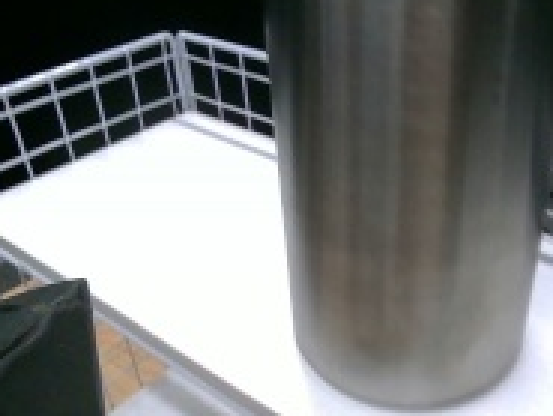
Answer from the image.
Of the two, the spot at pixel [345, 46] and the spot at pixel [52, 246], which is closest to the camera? the spot at pixel [345, 46]
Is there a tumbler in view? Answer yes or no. yes
